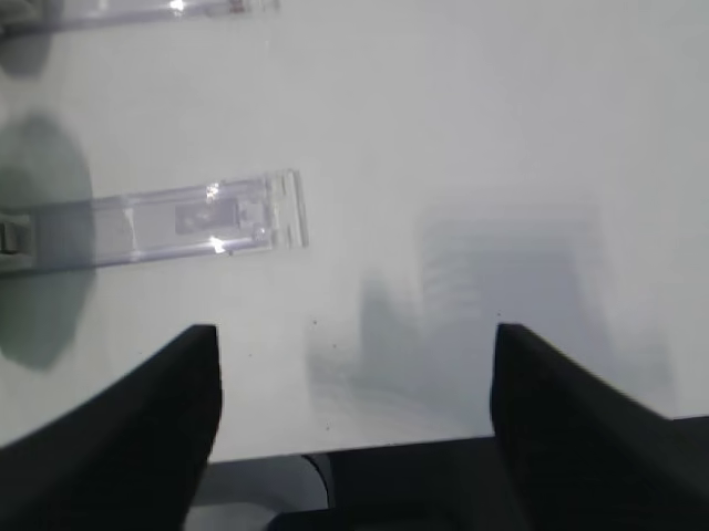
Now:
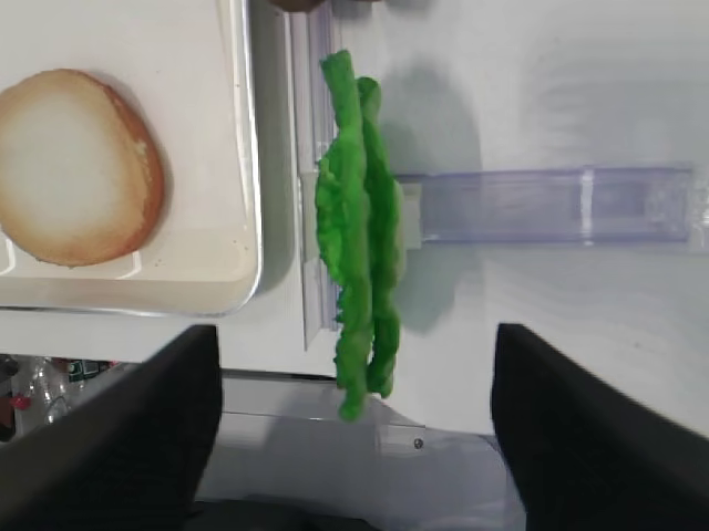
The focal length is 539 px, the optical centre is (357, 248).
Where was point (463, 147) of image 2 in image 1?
[74, 180]
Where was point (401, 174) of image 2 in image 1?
[18, 209]
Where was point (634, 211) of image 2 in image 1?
[227, 221]
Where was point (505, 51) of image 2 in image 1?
[104, 99]
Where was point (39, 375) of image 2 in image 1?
out of view
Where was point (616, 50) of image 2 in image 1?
[192, 93]
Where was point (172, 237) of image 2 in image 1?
out of view
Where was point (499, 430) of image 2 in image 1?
on the gripper
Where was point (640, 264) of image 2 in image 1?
[240, 268]
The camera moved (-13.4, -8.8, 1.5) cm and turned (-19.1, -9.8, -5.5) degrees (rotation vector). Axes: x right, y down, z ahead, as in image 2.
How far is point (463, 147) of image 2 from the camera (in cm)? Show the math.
Match in image 1: (74, 180)
Lens distortion: small
With the camera's turn undone = (74, 180) rotated by (19.1, 9.8, 5.5) degrees = (176, -30)
Shift in x = 176 - 463 = -287 px
Pixels from centre = 176 - 357 = -181 px
Depth = (focal length * move right - pixels from centre * move ahead) / shift = (539 * (-13.4) - (-181) * 1.5) / (-287) = (-7222.6 - (-271.5)) / (-287) = -6951.1 / (-287) = 24.2 cm
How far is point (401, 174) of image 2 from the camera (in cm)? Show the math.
Match in image 1: (18, 209)
Lens distortion: small
With the camera's turn undone = (18, 209) rotated by (19.1, 9.8, 5.5) degrees = (126, 0)
Shift in x = 126 - 401 = -275 px
Pixels from centre = 126 - 357 = -231 px
Depth = (focal length * move right - pixels from centre * move ahead) / shift = (539 * (-13.4) - (-231) * 1.5) / (-275) = (-7222.6 - (-346.5)) / (-275) = -6876.1 / (-275) = 25.0 cm
